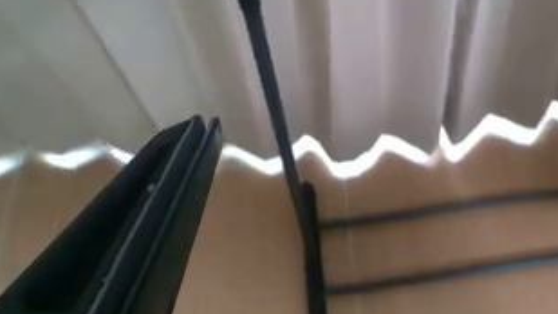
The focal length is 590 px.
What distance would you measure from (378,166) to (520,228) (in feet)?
1.246

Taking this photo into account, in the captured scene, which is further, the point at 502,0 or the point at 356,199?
the point at 356,199

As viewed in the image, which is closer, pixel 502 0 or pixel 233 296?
pixel 502 0

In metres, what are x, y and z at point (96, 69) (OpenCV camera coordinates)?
(-0.359, -0.178, 1.282)

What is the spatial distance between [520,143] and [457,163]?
6.95 inches

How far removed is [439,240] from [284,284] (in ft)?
1.199

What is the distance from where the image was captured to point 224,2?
1.042 meters

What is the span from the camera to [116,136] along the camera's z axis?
152.8 cm

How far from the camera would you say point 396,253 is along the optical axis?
1.325 metres

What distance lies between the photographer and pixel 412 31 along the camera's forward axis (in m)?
1.109

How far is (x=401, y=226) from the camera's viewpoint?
53.57 inches

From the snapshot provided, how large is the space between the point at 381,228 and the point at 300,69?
1.399ft

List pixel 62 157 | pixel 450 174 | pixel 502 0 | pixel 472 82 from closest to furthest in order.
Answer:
pixel 502 0 → pixel 472 82 → pixel 450 174 → pixel 62 157

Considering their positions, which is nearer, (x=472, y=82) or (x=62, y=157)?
(x=472, y=82)

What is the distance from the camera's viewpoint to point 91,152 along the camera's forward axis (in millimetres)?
1630

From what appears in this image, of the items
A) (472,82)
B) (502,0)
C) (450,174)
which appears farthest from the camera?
(450,174)

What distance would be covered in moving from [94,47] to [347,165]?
2.054 feet

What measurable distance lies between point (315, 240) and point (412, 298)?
0.251 meters

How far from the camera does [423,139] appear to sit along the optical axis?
1.394 m

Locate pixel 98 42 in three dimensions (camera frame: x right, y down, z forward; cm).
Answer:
(-33.2, -21.8, 119.7)

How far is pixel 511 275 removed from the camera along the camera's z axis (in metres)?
1.246

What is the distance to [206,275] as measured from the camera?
54.27 inches

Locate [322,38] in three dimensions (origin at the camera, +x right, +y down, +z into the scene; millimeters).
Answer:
(84, -220, 1098)
